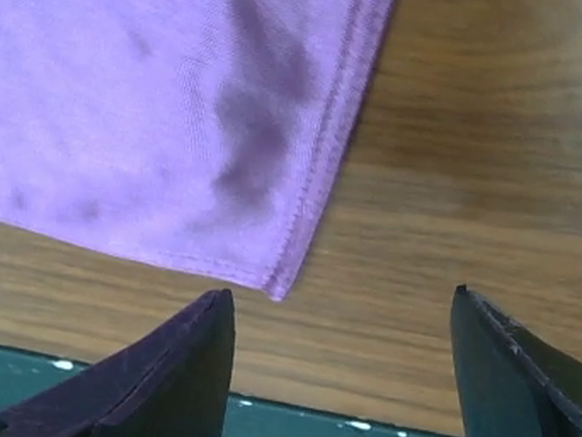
[INFO] the plain plum-purple cloth napkin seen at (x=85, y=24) lateral displacement relative to the gripper: 0.056 m left
[INFO] the plain plum-purple cloth napkin approach-axis distance ahead of gripper: 0.045 m
